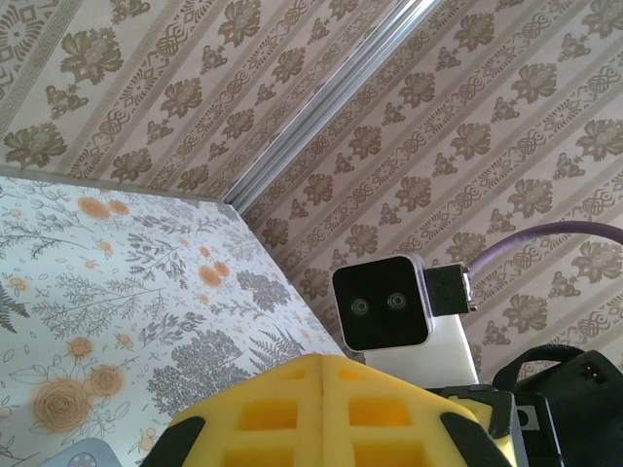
Question: Please determine whether point (x=118, y=340) is closer to the camera than point (x=530, y=325).
a) Yes
b) No
Answer: a

Question: depth from camera for point (x=215, y=117)
a) 24.7 in
b) 34.9 in
c) 17.5 in
d) 49.2 in
Answer: a

Question: Where along the depth axis is point (x=53, y=156), counting from the camera?
a) 9.7 in
b) 4.9 in
c) 19.1 in
Answer: c

Question: Which of point (x=601, y=27) or point (x=364, y=392) is the shorter distance from the camera?
a) point (x=364, y=392)
b) point (x=601, y=27)
Answer: a

Question: What distance separates point (x=601, y=27) from point (x=364, y=392)?
a) 10.8 in
b) 18.1 in
c) 30.6 in
Answer: c

Question: Depth estimate for point (x=525, y=345), please.
a) 217.0 in
b) 24.9 in
c) 51.3 in
d) 105.5 in
Answer: b

